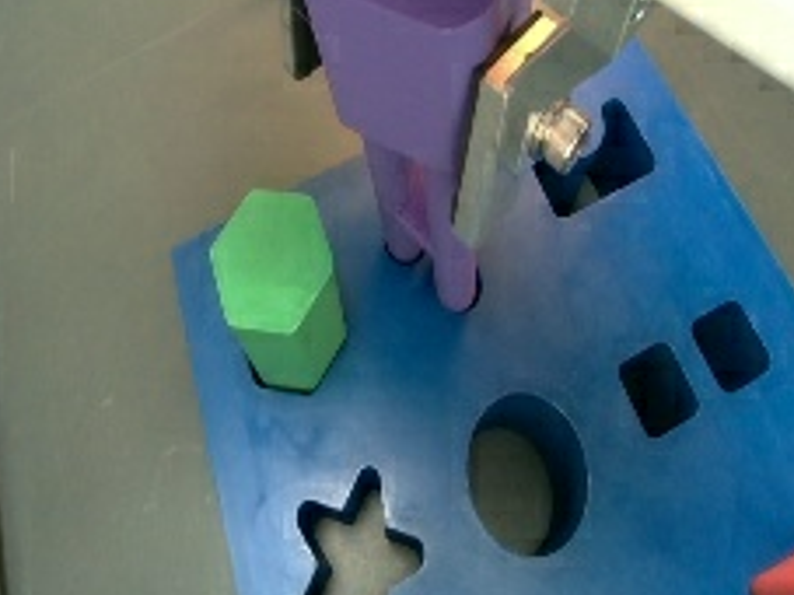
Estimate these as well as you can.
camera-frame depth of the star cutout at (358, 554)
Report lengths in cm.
Approx. 23.8 cm.

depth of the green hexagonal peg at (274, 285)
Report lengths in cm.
Approx. 17.5 cm.

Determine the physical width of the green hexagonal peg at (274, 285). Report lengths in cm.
Approx. 3.6 cm.

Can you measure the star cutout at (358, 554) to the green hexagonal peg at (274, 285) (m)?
Approx. 0.115 m.

